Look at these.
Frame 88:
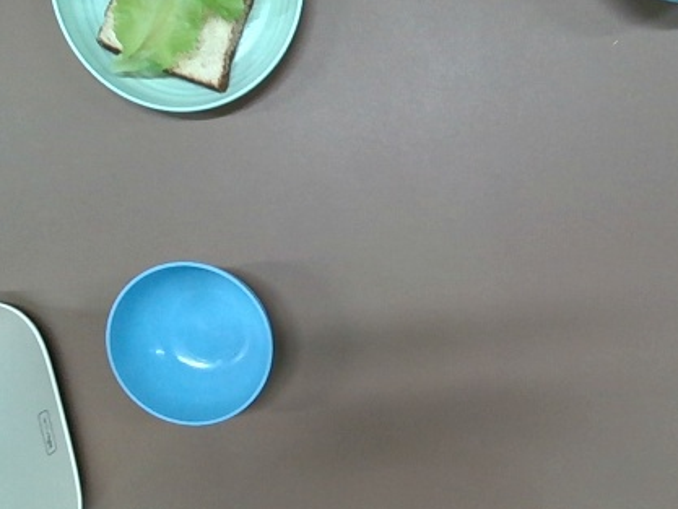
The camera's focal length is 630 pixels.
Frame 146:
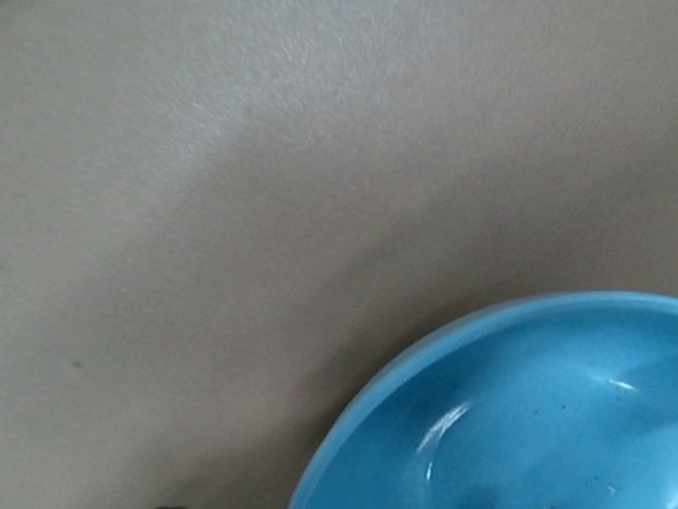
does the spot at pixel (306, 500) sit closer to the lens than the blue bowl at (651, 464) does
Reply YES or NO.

YES.

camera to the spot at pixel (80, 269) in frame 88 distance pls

Approximately 56.9 cm.

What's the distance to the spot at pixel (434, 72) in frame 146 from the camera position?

Approximately 15.6 cm.

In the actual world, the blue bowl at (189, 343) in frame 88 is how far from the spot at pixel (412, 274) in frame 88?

Approximately 20.3 cm.

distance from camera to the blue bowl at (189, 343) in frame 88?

Approximately 55.7 cm.

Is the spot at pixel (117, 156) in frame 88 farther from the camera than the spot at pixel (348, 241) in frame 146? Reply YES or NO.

YES.

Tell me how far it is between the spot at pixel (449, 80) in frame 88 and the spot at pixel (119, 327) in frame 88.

Approximately 33.5 cm.

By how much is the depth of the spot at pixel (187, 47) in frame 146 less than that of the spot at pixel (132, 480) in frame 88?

43.5 cm.

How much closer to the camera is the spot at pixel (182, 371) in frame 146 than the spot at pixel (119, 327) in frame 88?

36.0 cm.

